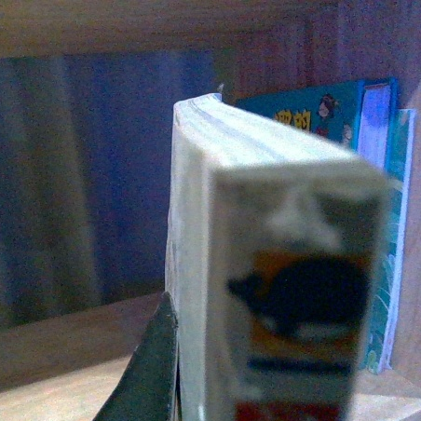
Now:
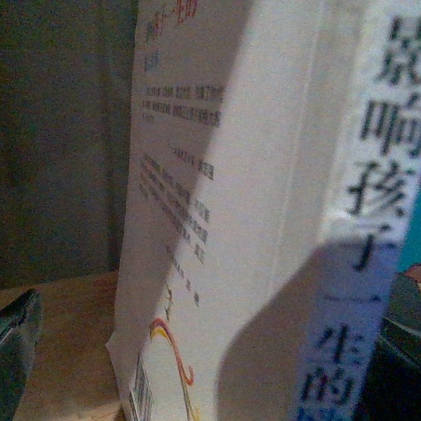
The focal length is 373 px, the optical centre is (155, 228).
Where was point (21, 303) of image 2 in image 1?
on the gripper
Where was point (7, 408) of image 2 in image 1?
on the gripper
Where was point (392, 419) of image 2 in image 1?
on the gripper
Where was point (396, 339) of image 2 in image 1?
on the gripper
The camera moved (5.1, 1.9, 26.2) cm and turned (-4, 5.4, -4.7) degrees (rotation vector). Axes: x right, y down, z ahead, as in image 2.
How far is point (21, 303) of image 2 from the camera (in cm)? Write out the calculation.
Same point in image 1: it moves with the camera, so can't triangulate
Depth: about 9.2 cm
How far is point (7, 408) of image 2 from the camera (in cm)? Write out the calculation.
Same point in image 1: it moves with the camera, so can't triangulate
Depth: about 8.5 cm
